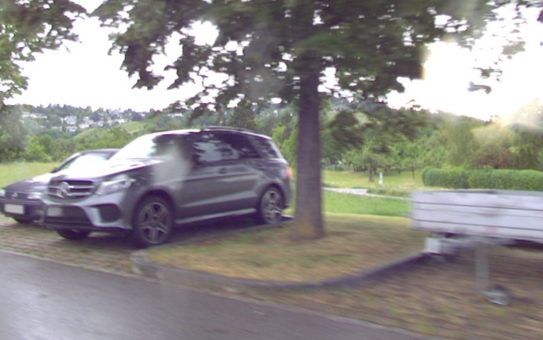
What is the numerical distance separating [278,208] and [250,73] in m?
2.44

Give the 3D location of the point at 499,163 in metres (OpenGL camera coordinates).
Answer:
(18.92, 0.66, -52.25)

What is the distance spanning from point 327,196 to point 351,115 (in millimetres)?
3272

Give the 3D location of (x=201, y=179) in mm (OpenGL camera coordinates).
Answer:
(-1076, -139, -9201)

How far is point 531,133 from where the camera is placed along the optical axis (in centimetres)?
5463

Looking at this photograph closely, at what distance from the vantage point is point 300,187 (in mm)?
8246

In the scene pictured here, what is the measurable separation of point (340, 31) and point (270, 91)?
5.99 feet

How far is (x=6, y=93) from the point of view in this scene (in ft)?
52.5

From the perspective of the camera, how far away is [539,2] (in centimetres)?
922

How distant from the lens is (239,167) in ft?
32.6

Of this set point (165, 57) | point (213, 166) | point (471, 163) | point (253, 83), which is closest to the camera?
point (213, 166)

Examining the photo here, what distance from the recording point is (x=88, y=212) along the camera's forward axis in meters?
7.94

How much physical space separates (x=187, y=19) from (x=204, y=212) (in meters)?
3.00

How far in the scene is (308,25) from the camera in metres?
7.41

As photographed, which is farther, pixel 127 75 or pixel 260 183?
pixel 127 75

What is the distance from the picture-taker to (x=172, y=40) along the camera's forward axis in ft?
31.8

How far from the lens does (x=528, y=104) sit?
5501 centimetres

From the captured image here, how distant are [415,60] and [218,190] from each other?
375 cm

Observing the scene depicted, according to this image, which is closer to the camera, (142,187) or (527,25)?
(142,187)

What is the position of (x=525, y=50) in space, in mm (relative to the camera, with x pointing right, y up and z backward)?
(4378, 2025, -10745)

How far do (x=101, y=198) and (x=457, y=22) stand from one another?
16.3ft

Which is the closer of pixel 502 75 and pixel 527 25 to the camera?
pixel 527 25

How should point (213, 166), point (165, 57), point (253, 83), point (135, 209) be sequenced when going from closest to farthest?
1. point (135, 209)
2. point (213, 166)
3. point (253, 83)
4. point (165, 57)
